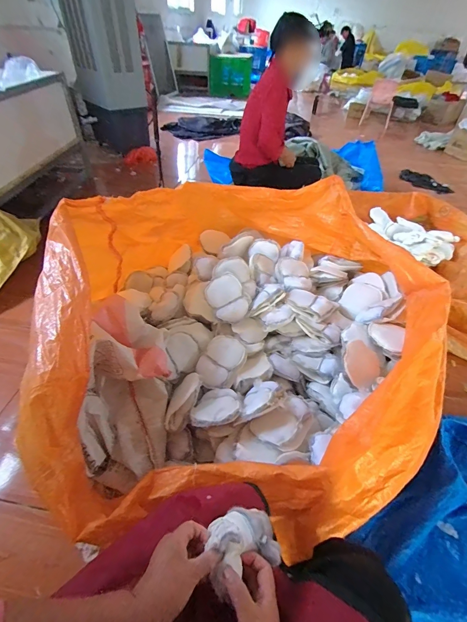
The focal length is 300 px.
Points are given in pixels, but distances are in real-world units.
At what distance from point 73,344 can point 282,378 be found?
642 mm

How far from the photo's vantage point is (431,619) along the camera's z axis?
67.9 centimetres

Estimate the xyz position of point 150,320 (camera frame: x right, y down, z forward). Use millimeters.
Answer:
(-295, 33, 1057)

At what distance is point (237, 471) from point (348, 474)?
26.8cm

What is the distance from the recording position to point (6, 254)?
1289mm

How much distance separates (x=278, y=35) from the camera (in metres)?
1.39

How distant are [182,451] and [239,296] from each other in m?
0.51

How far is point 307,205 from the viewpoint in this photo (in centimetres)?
127.0

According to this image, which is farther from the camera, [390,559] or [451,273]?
[451,273]

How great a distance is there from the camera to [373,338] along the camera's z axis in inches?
37.52

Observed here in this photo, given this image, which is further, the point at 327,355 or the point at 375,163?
the point at 375,163

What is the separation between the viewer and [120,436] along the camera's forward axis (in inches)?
31.22

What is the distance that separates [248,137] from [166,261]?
82.1cm

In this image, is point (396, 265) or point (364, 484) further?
point (396, 265)

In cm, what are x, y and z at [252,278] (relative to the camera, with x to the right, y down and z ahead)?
(7.2, -12.2, 113.3)

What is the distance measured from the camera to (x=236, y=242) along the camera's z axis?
129.4cm

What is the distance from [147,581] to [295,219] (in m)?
1.26

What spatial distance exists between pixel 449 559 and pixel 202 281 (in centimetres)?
107.5

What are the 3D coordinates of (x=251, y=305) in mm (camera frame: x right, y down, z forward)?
(64, -19, 1043)

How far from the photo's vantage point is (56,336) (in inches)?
25.09

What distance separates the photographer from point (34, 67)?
188.9cm

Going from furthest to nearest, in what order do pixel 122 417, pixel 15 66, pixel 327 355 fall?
pixel 15 66, pixel 327 355, pixel 122 417

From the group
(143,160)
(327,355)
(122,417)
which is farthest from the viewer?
(143,160)
